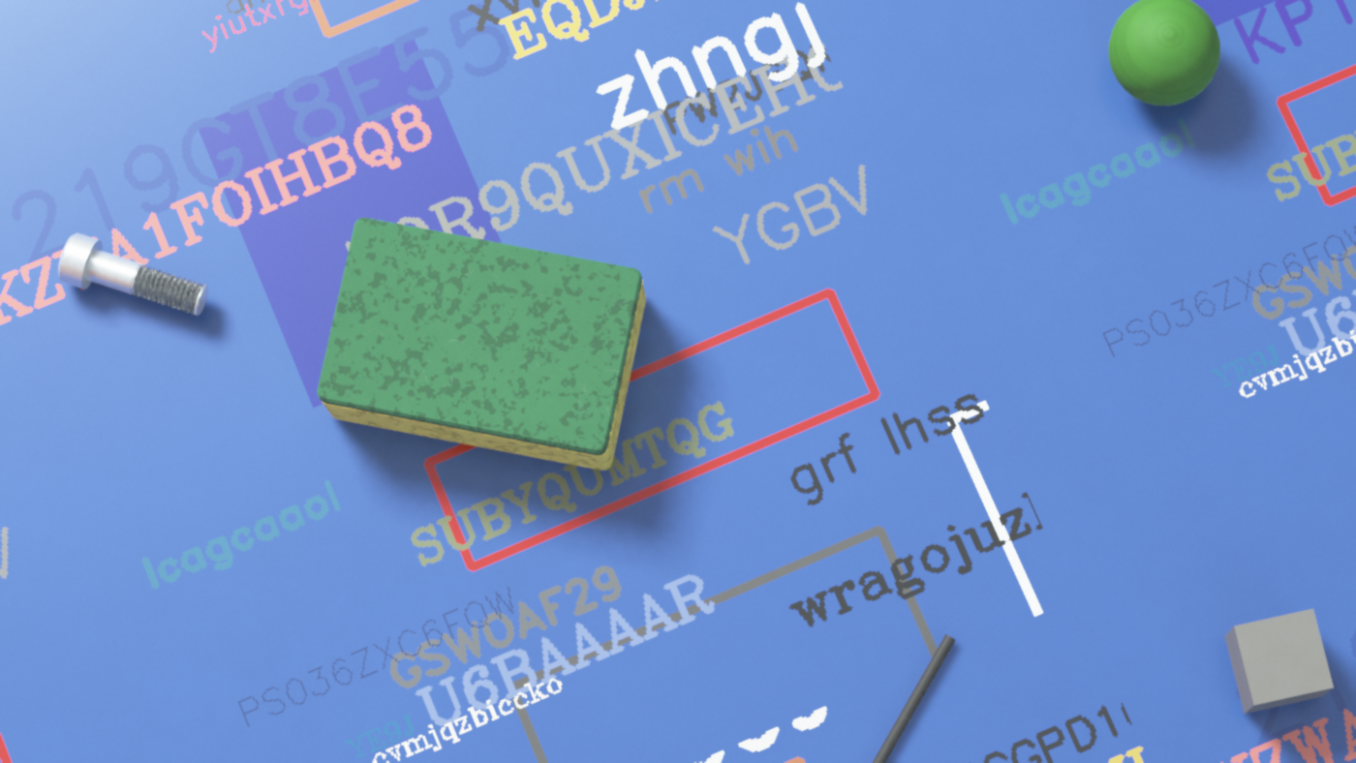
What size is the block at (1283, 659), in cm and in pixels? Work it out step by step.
Actual size ≈ 3.1 cm
Opposite edges: (1234, 670), (1323, 651)
Apparent size = sqrt((1323 - 1234)^2 + (670 - 651)^2) = 91 px
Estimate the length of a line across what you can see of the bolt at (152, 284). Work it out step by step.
Actual size ≈ 5.4 cm
Opposite edges: (61, 254), (204, 302)
Apparent size = sqrt((204 - 61)^2 + (302 - 254)^2) = 151 px
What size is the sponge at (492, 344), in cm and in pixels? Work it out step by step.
Actual size ≈ 10.6 cm
Opposite edges: (334, 314), (630, 371)
Apparent size = sqrt((630 - 334)^2 + (371 - 314)^2) = 301 px
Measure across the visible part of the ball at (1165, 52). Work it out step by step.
Actual size ≈ 3.9 cm
Opposite edges: (1108, 52), (1219, 52)
Apparent size = 1219 - 1108 = 111 px
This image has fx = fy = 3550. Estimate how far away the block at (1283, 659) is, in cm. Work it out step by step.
Depth = focal length * actual size / apparent size = 3550 * 3.1 / 91 = 120.9 cm
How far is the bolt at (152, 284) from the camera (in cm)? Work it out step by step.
Depth = focal length * actual size / apparent size = 3550 * 5.4 / 151 = 127.0 cm
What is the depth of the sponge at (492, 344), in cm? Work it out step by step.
Depth = focal length * actual size / apparent size = 3550 * 10.6 / 301 = 125.0 cm
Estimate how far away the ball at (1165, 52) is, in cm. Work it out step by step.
Depth = focal length * actual size / apparent size = 3550 * 3.9 / 111 = 124.7 cm
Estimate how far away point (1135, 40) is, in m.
1.25
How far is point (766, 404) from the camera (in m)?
1.27
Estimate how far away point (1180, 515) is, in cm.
125.7
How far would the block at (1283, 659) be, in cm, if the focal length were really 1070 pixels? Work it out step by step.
Depth = focal length * actual size / apparent size = 1070 * 3.1 / 91 = 36.5 cm
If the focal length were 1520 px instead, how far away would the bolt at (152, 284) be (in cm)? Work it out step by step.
Depth = focal length * actual size / apparent size = 1520 * 5.4 / 151 = 54.4 cm
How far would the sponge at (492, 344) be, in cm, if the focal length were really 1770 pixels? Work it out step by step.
Depth = focal length * actual size / apparent size = 1770 * 10.6 / 301 = 62.3 cm
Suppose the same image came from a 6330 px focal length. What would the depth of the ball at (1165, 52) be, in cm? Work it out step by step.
Depth = focal length * actual size / apparent size = 6330 * 3.9 / 111 = 222.4 cm
